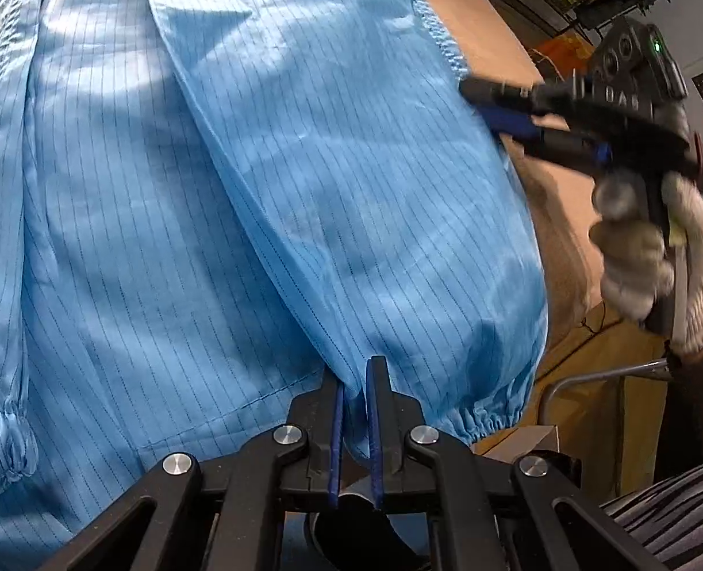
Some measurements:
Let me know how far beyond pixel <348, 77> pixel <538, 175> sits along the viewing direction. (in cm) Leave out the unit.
12.1
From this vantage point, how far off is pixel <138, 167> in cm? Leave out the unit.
9.7
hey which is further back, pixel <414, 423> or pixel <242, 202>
pixel <242, 202>
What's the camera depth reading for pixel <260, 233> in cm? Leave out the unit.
10.3
